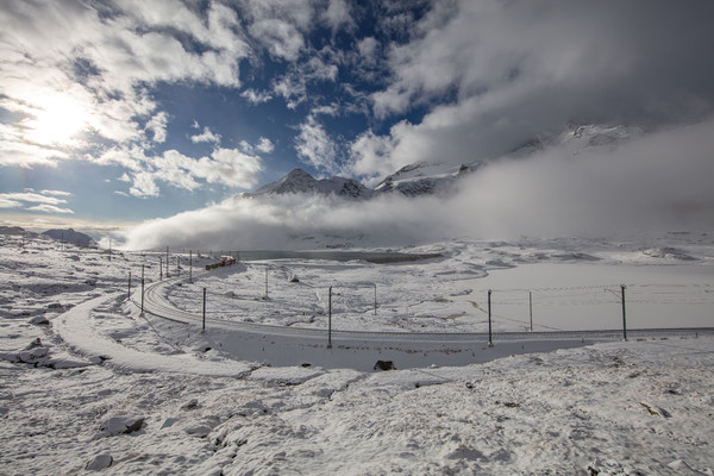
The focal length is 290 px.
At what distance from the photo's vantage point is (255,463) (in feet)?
25.1

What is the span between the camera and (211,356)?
26000mm

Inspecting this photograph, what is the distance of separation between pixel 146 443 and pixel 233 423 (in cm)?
260

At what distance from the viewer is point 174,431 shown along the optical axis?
33.8 feet

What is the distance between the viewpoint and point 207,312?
4112cm

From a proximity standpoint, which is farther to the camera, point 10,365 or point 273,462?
point 10,365

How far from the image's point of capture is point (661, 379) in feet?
41.4

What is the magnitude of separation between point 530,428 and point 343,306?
4517 cm

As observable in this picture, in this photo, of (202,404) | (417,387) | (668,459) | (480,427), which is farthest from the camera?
(417,387)

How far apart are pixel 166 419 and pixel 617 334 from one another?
4064cm

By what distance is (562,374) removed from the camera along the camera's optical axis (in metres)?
15.1

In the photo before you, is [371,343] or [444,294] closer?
[371,343]

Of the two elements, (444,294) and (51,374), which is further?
(444,294)

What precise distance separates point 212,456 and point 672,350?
29.6 meters

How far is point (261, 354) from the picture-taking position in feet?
89.9

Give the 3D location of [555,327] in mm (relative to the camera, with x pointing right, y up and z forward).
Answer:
(26222, -11890, 38531)

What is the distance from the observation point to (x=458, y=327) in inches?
1485

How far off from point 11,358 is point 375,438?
24919 mm

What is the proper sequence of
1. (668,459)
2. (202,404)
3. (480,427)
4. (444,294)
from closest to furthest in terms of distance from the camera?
1. (668,459)
2. (480,427)
3. (202,404)
4. (444,294)

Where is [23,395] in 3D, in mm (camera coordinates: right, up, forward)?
(-15881, -7502, 13852)

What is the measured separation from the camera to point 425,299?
195ft

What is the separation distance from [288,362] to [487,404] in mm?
18885

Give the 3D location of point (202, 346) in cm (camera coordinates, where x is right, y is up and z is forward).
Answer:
(-1506, -1064, 2845)
